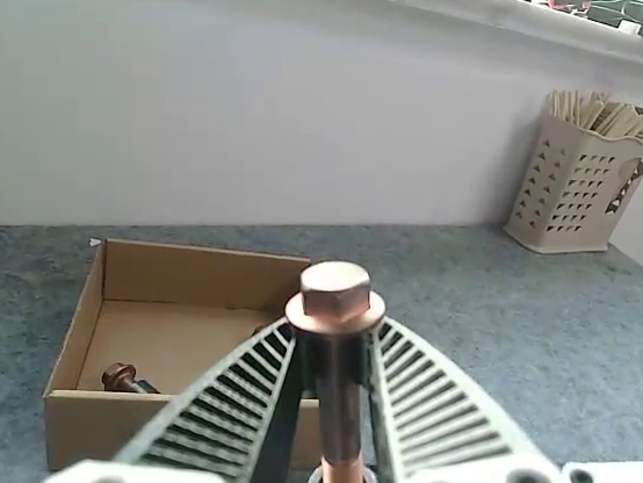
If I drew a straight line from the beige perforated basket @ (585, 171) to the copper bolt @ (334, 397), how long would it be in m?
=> 0.578 m
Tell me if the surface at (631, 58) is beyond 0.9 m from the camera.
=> no
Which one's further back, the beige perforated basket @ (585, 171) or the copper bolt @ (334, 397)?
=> the beige perforated basket
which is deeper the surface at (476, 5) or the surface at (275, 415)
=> the surface at (476, 5)
